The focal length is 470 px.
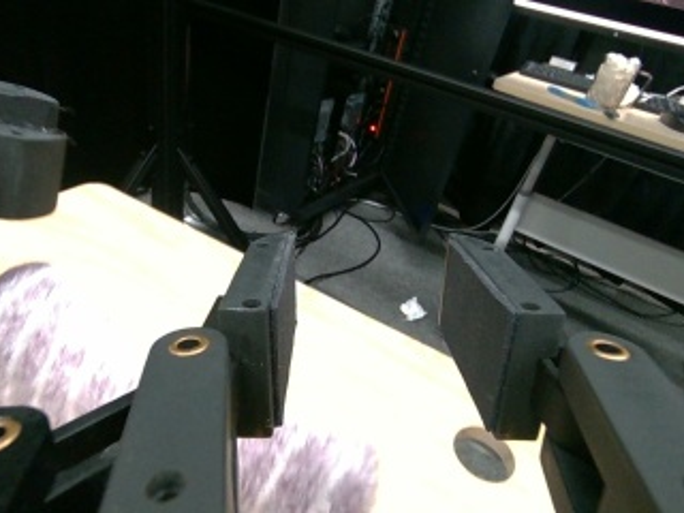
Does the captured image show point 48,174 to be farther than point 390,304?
No

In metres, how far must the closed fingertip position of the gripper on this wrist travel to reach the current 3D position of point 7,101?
0.126

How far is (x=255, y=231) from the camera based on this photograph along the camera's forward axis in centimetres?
166.3

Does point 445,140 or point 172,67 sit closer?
point 172,67

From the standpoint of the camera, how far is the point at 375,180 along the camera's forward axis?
2121 millimetres

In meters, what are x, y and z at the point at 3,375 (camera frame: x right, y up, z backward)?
(-0.108, -0.038, -0.144)

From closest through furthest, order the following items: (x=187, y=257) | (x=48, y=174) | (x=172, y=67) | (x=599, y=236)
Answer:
(x=48, y=174), (x=187, y=257), (x=172, y=67), (x=599, y=236)

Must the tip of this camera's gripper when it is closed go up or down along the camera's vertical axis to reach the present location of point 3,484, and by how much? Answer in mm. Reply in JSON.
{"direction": "down", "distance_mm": 18}

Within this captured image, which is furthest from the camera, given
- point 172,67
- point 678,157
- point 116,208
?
point 172,67

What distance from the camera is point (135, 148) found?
1.427 meters

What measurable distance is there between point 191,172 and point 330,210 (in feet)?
2.167

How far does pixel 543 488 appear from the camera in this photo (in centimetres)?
35.9

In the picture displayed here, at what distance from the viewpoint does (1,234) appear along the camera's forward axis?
0.486 meters

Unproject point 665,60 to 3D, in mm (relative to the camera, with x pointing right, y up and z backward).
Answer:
(902, 546, -1303)

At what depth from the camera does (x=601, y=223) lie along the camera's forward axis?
1458 mm

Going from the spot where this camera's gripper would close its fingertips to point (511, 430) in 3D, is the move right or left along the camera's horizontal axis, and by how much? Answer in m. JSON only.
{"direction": "right", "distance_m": 0.022}

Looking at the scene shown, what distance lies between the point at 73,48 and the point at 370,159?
124.2 cm

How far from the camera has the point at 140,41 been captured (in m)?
1.287

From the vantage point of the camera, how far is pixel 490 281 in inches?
3.16

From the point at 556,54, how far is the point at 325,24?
2.958 ft

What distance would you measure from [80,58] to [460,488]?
1318 millimetres

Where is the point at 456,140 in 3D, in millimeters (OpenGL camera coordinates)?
(359, 367, -1467)

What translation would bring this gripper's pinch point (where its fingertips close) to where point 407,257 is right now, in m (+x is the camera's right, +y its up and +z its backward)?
(0.239, 0.003, -1.659)

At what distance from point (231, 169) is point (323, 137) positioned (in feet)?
1.222

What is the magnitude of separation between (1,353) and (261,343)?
0.120m

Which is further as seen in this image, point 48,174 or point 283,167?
point 283,167

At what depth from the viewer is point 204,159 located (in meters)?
1.562
